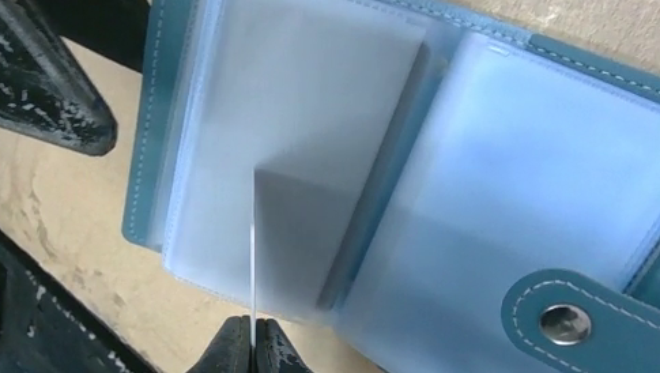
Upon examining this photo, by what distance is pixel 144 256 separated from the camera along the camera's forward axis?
0.26 metres

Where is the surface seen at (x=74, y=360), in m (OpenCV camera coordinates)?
(-0.139, 0.094, 0.301)

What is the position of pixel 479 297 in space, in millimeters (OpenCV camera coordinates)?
(38, 29, 156)

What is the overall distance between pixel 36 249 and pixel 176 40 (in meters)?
0.21

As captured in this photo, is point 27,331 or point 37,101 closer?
point 37,101

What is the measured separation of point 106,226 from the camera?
27.2 centimetres

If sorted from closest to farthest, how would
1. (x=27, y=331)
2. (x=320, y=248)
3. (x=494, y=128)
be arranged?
(x=494, y=128)
(x=320, y=248)
(x=27, y=331)

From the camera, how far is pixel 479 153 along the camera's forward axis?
15.2 centimetres

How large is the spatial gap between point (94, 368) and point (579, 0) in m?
0.27

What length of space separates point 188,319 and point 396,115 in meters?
0.14

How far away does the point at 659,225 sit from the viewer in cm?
13.2

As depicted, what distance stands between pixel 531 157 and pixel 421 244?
0.04 m

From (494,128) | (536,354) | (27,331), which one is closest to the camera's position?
(536,354)

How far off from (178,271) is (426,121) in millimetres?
87

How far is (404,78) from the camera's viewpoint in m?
0.15

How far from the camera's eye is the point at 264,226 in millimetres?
170

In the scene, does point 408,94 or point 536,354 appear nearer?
point 536,354

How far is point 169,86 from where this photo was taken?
17.2cm

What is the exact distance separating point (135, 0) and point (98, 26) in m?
0.01

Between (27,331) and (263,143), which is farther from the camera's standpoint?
(27,331)

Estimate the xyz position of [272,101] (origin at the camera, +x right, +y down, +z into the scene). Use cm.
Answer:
(-1.6, -2.2, 15.8)

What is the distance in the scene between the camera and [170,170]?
18.1 cm

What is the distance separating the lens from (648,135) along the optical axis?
132mm
